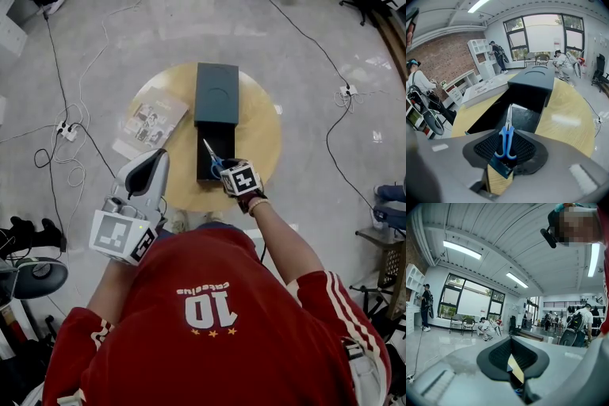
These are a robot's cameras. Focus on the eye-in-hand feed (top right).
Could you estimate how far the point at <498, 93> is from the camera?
The point at <498, 93> sits about 27.5 cm away.

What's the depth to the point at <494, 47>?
Roughly 192.9 cm from the viewpoint.

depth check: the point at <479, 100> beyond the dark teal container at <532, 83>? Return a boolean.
True

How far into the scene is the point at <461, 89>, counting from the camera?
I'd say 196.3 cm.

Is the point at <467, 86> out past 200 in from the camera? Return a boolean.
False

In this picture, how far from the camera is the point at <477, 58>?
Maybe 219.7 cm.

